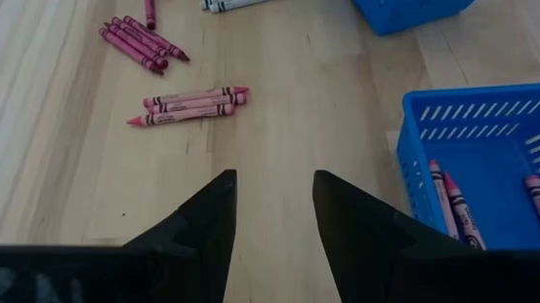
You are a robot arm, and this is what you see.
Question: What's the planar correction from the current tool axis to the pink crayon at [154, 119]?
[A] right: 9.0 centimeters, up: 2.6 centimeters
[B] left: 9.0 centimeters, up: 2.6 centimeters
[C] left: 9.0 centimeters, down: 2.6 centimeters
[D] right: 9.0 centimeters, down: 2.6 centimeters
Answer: [C] left: 9.0 centimeters, down: 2.6 centimeters

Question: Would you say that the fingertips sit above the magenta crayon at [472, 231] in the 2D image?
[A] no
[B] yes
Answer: [B] yes

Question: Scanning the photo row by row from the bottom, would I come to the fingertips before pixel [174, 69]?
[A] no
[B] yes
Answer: [B] yes

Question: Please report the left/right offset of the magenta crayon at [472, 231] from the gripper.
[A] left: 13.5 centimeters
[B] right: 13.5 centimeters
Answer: [B] right: 13.5 centimeters

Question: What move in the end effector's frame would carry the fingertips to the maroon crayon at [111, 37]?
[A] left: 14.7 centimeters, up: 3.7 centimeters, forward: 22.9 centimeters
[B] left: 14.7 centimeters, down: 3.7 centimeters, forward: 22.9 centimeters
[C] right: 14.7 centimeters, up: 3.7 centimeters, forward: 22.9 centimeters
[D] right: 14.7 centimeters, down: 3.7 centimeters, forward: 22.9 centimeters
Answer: [A] left: 14.7 centimeters, up: 3.7 centimeters, forward: 22.9 centimeters

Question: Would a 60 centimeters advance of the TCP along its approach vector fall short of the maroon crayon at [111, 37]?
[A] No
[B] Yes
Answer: [A] No

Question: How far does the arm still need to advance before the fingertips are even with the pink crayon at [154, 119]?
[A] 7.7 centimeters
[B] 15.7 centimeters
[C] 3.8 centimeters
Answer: [B] 15.7 centimeters

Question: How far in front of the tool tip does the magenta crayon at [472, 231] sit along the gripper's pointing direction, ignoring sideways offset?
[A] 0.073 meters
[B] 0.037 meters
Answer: [A] 0.073 meters

